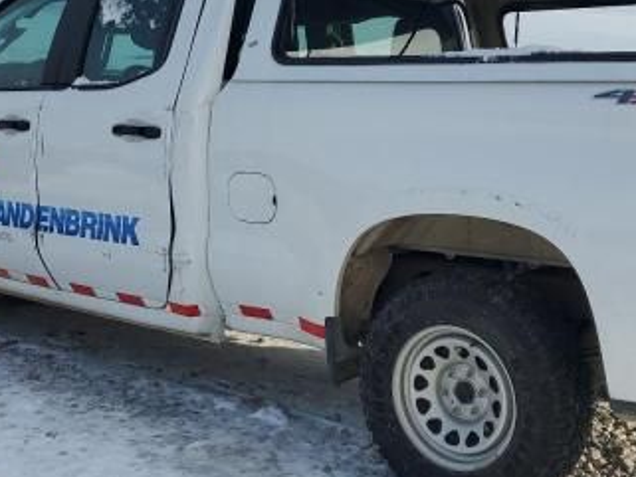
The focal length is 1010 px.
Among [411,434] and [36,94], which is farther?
[36,94]

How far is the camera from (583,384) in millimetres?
3447

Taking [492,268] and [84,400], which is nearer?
[492,268]

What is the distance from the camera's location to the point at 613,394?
10.6 ft

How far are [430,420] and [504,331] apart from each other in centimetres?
53

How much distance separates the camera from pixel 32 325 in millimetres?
6323

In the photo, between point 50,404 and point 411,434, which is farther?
point 50,404

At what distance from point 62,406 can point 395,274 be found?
1.82 metres

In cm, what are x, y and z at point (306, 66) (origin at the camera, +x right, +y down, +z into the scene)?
(-4, -66, 393)

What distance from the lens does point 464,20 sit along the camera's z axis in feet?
17.2

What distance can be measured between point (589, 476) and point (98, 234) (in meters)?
2.39

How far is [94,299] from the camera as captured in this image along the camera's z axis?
15.9 ft

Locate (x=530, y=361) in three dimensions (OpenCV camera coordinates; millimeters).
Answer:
(716, 415, 3357)

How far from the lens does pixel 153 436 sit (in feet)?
14.6

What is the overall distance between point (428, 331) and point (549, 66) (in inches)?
40.6

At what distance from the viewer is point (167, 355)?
5.71 m

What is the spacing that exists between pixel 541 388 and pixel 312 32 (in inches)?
70.2

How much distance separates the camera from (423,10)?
491cm

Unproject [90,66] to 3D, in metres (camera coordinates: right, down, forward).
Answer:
(-1.06, -0.81, 4.85)

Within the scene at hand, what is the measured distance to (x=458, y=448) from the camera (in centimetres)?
366

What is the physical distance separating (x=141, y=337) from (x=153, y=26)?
216cm
